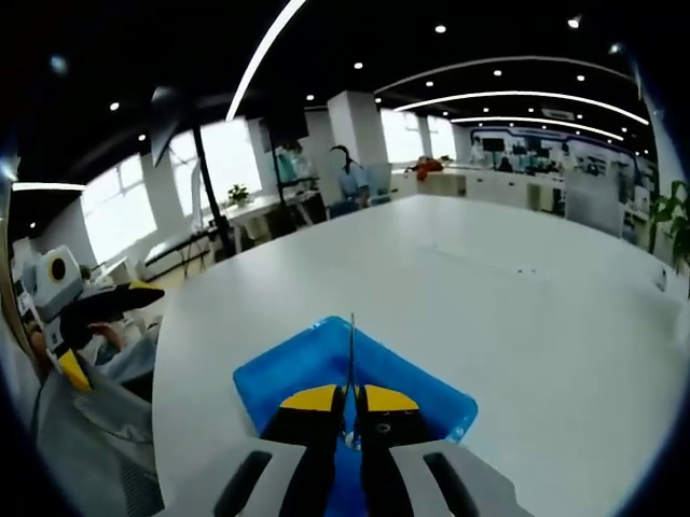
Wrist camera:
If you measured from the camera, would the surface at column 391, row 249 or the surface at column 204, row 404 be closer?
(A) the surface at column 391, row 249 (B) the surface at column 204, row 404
(B)
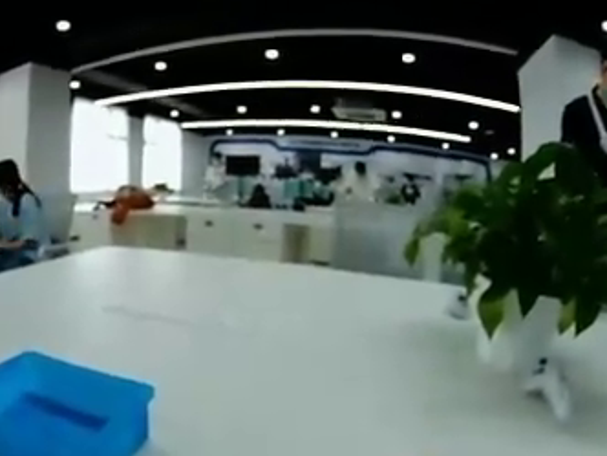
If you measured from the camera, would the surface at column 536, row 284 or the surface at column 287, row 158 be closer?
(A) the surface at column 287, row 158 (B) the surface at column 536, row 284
(B)
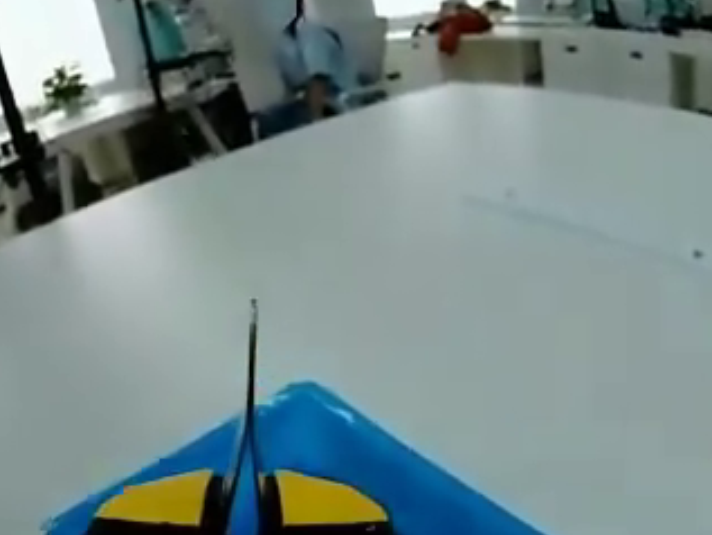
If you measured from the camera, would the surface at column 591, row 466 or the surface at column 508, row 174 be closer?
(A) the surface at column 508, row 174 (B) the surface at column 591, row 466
(B)
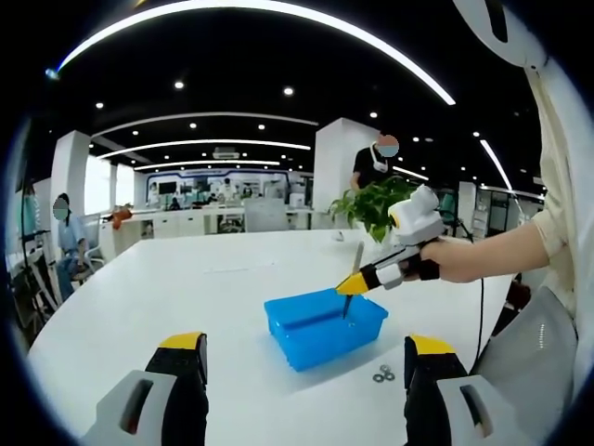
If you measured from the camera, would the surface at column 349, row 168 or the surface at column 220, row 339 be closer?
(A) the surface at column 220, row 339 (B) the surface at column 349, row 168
(A)
